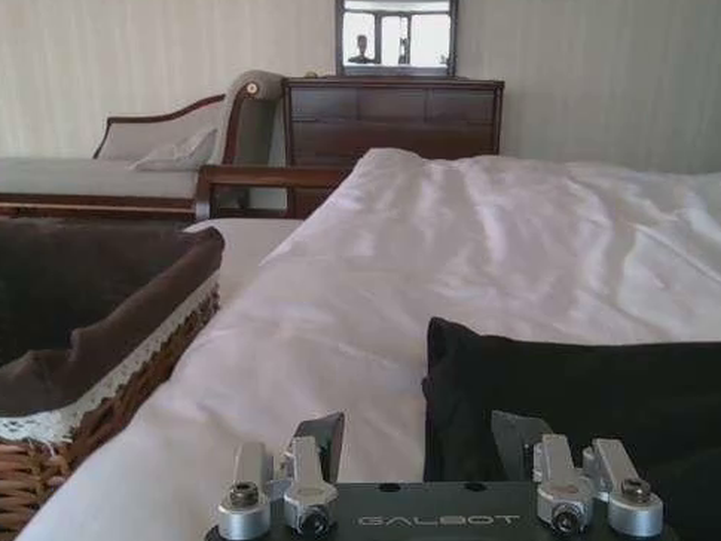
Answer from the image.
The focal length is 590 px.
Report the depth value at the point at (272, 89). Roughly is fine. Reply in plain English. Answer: From where the picture was taken, the point at (272, 89) is about 306 centimetres away.
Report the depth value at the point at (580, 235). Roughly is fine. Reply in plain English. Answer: From where the picture was taken, the point at (580, 235) is about 78 centimetres away.
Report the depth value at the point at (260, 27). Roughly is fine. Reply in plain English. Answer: From where the picture was taken, the point at (260, 27) is about 352 centimetres away.
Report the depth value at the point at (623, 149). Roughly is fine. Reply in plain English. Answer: From where the picture was taken, the point at (623, 149) is about 351 centimetres away.
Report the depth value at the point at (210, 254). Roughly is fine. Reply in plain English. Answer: From where the picture was taken, the point at (210, 254) is about 55 centimetres away.
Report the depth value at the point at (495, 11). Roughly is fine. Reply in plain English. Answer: From where the picture was taken, the point at (495, 11) is about 338 centimetres away.
